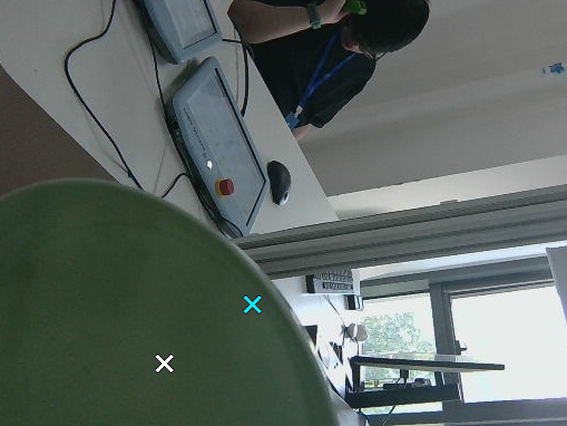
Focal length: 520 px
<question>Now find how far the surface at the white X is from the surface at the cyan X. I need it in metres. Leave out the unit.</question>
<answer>0.049</answer>
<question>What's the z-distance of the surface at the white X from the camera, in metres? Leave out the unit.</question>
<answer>0.212</answer>
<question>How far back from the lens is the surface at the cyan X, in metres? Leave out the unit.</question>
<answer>0.195</answer>
